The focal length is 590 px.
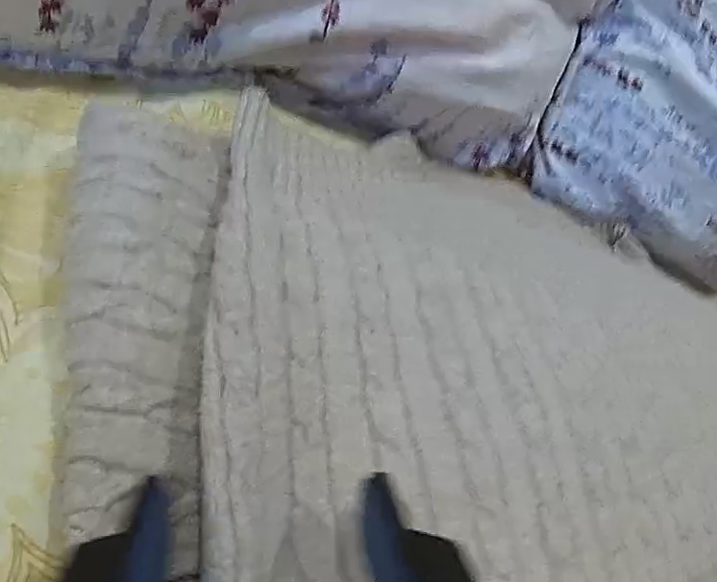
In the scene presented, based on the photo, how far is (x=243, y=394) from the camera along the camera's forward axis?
0.139 metres

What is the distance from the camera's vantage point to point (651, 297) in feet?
1.104

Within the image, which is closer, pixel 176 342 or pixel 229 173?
pixel 176 342

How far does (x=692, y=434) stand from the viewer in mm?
244

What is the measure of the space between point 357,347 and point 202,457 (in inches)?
2.42

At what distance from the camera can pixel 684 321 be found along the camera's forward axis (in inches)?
13.47

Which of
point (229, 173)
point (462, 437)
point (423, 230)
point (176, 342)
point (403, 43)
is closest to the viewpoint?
point (176, 342)

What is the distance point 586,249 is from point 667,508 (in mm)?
179

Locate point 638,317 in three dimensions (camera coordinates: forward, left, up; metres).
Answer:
(0.295, -0.153, -0.011)

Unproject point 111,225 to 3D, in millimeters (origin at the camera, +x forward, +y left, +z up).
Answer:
(152, 67, 19)

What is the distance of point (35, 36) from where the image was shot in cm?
20.1

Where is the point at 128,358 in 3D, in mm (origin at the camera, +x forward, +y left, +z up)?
(132, 54, -16)

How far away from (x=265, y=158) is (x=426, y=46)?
11.1 cm

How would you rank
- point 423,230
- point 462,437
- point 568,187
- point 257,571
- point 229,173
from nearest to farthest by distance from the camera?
point 257,571 < point 462,437 < point 229,173 < point 423,230 < point 568,187

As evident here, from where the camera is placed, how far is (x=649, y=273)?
374mm

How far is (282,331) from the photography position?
6.25 inches

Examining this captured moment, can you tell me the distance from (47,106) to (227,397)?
0.156m

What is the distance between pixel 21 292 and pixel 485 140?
264mm

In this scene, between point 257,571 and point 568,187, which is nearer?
point 257,571

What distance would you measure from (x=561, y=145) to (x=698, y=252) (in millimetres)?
162

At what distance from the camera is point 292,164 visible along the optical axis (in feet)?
0.754

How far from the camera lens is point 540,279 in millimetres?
258

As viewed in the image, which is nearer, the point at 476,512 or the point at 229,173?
the point at 476,512
